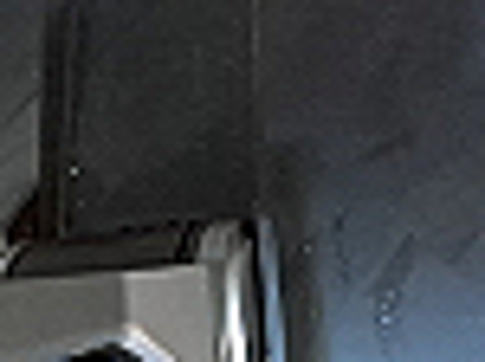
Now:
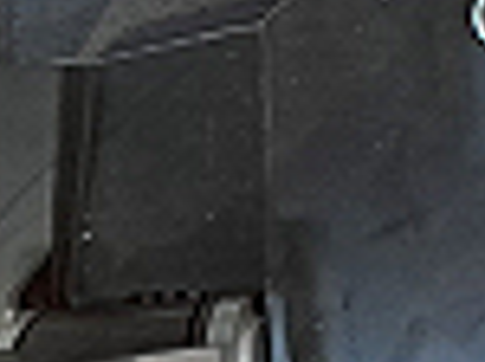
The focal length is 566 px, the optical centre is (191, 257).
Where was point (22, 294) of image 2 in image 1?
[10, 229]
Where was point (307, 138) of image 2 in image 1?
[296, 59]
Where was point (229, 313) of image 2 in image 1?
[218, 234]
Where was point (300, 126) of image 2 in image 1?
[290, 46]
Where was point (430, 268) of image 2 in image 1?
[421, 188]
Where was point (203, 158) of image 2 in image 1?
[191, 85]
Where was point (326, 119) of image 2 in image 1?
[316, 38]
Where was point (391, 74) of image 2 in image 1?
out of view
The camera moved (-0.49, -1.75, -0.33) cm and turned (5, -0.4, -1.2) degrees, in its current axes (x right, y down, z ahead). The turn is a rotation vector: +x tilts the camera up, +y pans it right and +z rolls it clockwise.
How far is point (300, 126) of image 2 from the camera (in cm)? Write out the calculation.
Same point in image 1: (290, 46)
Lens distortion: small
With the camera's turn undone = (290, 46) rotated by (-5, 0.4, 1.2) degrees = (295, 102)
Shift in y = 102 − 126 = -24 px
Pixels from centre = 102 − 257 = -155 px
Depth = (focal length × move down − pixels from centre × move ahead) ÷ shift = (566 × (-1.75) − (-155) × (-0.33)) ÷ (-24) = (-990.5 − 51.15) ÷ (-24) = -1041.65 ÷ (-24) = 43.4 cm
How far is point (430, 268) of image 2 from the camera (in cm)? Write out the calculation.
Same point in image 1: (421, 188)
Lens distortion: small
With the camera's turn undone = (421, 188) rotated by (-5, 0.4, 1.2) degrees = (425, 242)
Shift in y = 242 − 268 = -26 px
Pixels from centre = 242 − 257 = -15 px
Depth = (focal length × move down − pixels from centre × move ahead) ÷ shift = (566 × (-1.75) − (-15) × (-0.33)) ÷ (-26) = (-990.5 − 4.95) ÷ (-26) = -995.45 ÷ (-26) = 38.3 cm
